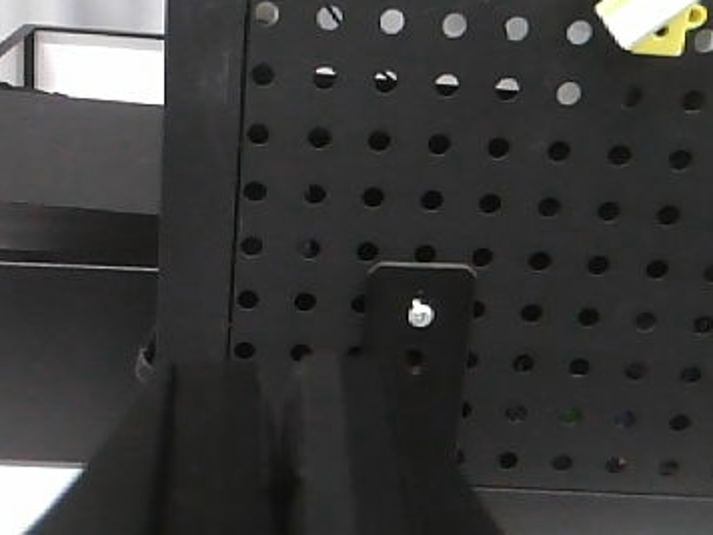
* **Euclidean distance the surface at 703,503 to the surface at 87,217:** 20.5 cm
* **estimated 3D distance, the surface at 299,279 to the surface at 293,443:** 17.6 cm
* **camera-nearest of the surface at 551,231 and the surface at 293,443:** The surface at 293,443
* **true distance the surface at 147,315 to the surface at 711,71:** 17.5 cm
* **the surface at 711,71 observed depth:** 25.6 cm
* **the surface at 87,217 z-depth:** 30.4 cm
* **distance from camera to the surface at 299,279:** 27.1 cm
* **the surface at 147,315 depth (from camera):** 30.5 cm
